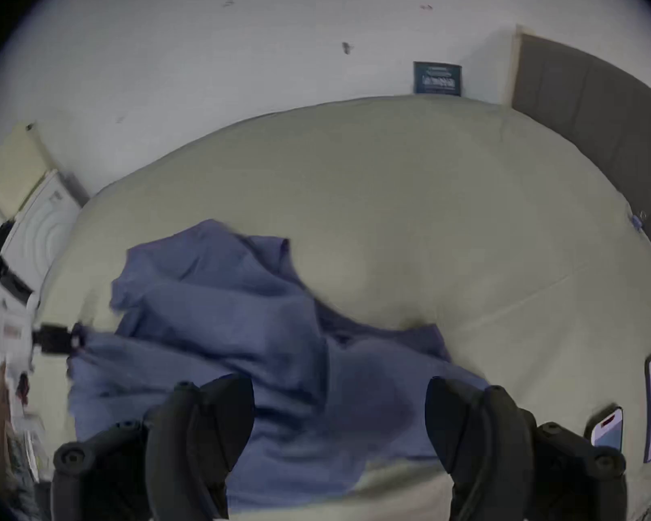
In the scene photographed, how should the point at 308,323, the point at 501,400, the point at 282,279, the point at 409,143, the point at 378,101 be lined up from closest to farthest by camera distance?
1. the point at 501,400
2. the point at 308,323
3. the point at 282,279
4. the point at 409,143
5. the point at 378,101

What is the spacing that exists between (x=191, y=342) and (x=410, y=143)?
45.3 cm

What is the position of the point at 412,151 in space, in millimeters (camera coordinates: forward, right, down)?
(350, 146, -190)

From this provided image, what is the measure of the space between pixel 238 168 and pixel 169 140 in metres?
0.665

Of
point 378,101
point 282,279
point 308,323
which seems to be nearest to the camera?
point 308,323

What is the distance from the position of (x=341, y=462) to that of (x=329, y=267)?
0.182 m

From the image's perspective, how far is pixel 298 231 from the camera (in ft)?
0.928

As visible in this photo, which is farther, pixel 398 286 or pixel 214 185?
pixel 214 185

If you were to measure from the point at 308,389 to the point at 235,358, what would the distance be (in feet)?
0.250

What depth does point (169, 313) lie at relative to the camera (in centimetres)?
22.6

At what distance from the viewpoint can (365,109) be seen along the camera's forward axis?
52.6 centimetres

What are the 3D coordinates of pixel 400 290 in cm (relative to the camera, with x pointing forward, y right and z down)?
(20.8, 7.1, 2.8)

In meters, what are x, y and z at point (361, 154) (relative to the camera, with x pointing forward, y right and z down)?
(0.369, 0.060, -0.183)

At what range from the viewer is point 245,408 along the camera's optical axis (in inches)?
3.49

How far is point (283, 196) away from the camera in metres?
0.335

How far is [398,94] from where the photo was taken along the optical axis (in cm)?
64.4

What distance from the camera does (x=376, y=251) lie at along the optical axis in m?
0.240

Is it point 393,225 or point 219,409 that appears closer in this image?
point 219,409

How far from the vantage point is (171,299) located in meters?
0.234

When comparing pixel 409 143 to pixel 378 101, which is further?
pixel 378 101

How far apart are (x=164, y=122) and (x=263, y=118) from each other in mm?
473

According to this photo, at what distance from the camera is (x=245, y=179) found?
1.305 feet

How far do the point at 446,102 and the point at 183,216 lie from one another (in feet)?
2.396
